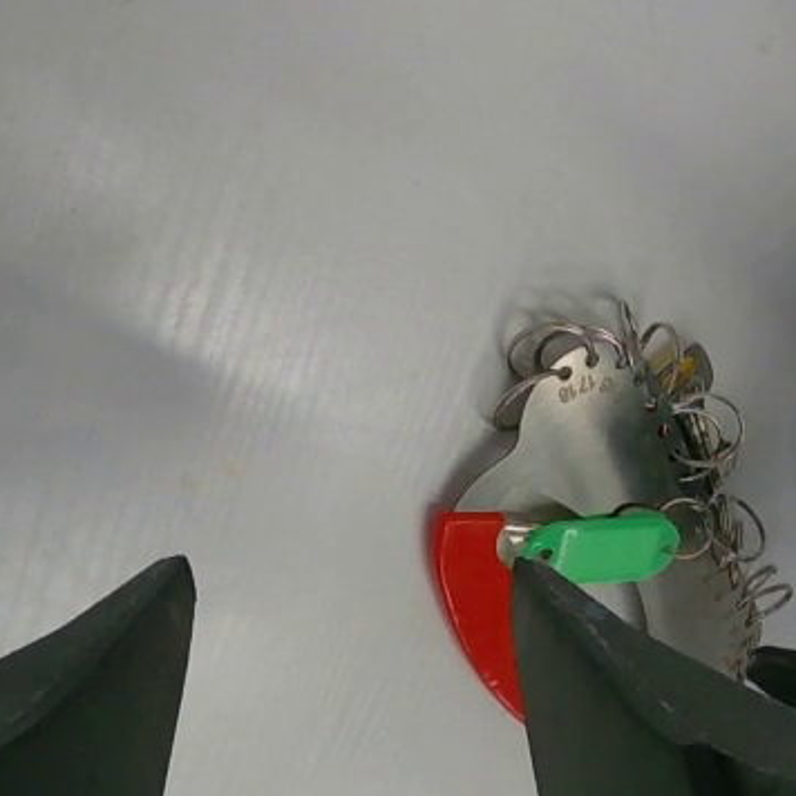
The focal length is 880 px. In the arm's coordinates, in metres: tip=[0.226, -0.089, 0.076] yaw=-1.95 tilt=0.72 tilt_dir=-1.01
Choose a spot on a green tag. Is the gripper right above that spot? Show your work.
Green tag: at (629, 546)
Going straight down, the gripper lands at: (229, 470)
Offset right in the image ≈ 0.112 m
Offset up in the image ≈ -0.036 m
Image right, in the arm's axes = (cos(yaw), sin(yaw)) = (cos(-1.95), sin(-1.95)) = (-0.370, -0.929)
Image up, in the arm's axes = (-sin(yaw), cos(yaw)) = (0.929, -0.370)
Move = offset right × image right + offset up × image up = 0.112 × (-0.370, -0.929) + (-0.036) × (0.929, -0.370) = (-0.075, -0.091) m
Target = tip + move = (0.226, -0.089) + (-0.075, -0.091) = (0.151, -0.180) m
Distance to move = √((-0.075)² + (-0.091)²) = 0.118 m
Lined up (within 0.02 m)? 0.118 ≥ 0.02, so no
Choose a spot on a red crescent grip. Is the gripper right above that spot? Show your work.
Red crescent grip: at (475, 580)
Going straight down, the gripper lands at: (229, 470)
Offset right in the image ≈ 0.065 m
Offset up in the image ≈ -0.040 m
Image right, in the arm's axes = (cos(yaw), sin(yaw)) = (cos(-1.95), sin(-1.95)) = (-0.370, -0.929)
Image up, in the arm's axes = (-sin(yaw), cos(yaw)) = (0.929, -0.370)
Move = offset right × image right + offset up × image up = 0.065 × (-0.370, -0.929) + (-0.040) × (0.929, -0.370) = (-0.061, -0.046) m
Target = tip + move = (0.226, -0.089) + (-0.061, -0.046) = (0.165, -0.135) m
Distance to move = √((-0.061)² + (-0.046)²) = 0.076 m
Lined up (within 0.02 m)? 0.076 ≥ 0.02, so no
